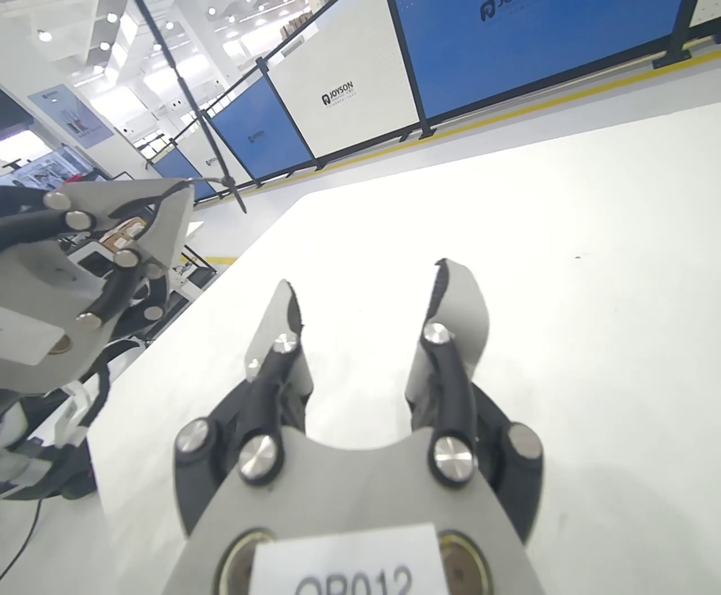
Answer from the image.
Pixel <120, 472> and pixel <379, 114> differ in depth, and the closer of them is pixel <120, 472>.
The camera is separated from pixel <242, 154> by 3.297 m.
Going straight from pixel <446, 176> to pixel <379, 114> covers 2.324 m.
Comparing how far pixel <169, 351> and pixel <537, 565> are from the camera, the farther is pixel <169, 351>.
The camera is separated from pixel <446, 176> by 0.393 m.
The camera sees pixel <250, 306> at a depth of 0.379 m.
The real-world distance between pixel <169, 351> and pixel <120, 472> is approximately 0.166 m.
